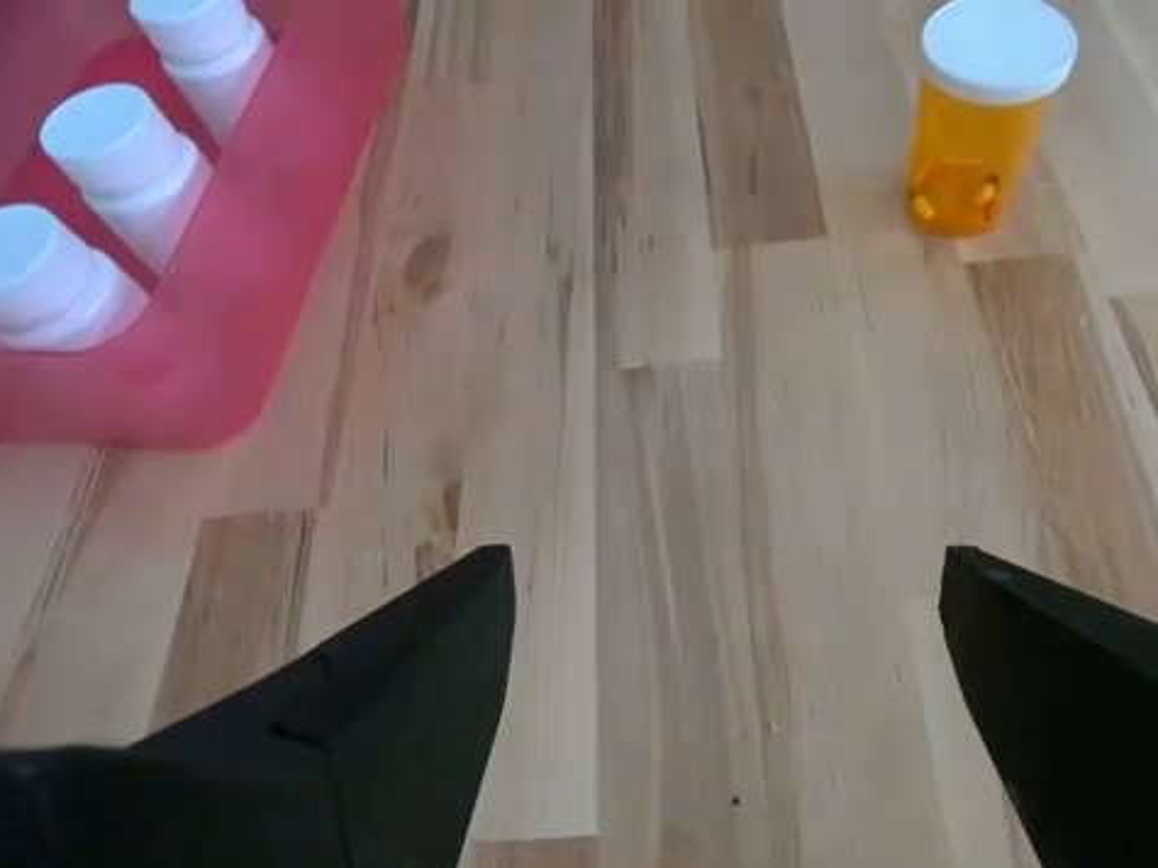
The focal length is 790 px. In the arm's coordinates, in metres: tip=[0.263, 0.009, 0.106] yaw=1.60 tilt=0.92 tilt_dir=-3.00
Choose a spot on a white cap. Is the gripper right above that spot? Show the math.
White cap: at (1000, 45)
Going straight down, the gripper lands at: (763, 745)
Error right in the image ≈ 0.085 m
Error up in the image ≈ 0.187 m
Image right, in the arm's axes = (cos(yaw), sin(yaw)) = (cos(1.60), sin(1.60)) = (-0.029, 1.000)
Image up, in the arm's axes = (-sin(yaw), cos(yaw)) = (-1.000, -0.029)
Move = error right × image right + error up × image up = 0.085 × (-0.029, 1.000) + 0.187 × (-1.000, -0.029) = (-0.189, 0.080) m
Goal = tip + move = (0.263, 0.009) + (-0.189, 0.080) = (0.074, 0.089) m
Distance to move = √((-0.189)² + 0.080²) = 0.205 m
Lined up (within 0.02 m)? 0.205 ≥ 0.02, so no
